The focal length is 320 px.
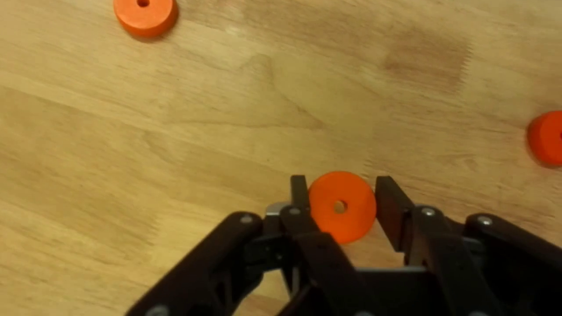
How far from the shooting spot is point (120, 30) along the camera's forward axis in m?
0.205

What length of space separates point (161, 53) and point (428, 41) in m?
0.180

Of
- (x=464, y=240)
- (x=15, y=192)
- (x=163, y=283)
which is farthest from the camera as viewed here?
(x=15, y=192)

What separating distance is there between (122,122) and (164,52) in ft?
0.168

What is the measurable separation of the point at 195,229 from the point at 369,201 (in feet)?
0.342

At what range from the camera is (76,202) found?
191mm

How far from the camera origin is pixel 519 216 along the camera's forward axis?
21.5 cm

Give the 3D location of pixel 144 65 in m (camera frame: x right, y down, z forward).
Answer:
(-0.087, -0.060, 0.204)

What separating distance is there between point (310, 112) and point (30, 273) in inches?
7.50

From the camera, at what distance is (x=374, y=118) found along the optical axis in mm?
213

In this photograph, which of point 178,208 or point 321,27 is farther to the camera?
point 321,27

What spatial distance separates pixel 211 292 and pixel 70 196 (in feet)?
0.491

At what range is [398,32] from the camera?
0.223 meters

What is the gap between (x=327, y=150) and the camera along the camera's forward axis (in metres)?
0.208

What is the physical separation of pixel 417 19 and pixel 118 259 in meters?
0.249

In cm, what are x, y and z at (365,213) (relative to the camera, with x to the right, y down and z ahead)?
(4.3, 2.8, 16.5)

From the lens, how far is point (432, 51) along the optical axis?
223mm

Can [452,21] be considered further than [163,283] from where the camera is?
Yes

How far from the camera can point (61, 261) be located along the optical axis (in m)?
0.186

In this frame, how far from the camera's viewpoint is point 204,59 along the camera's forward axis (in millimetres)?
208

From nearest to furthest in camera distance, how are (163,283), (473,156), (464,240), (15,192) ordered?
(163,283) → (464,240) → (15,192) → (473,156)

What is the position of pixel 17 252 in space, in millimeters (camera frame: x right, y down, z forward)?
(-152, 53, 185)

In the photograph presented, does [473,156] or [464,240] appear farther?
[473,156]
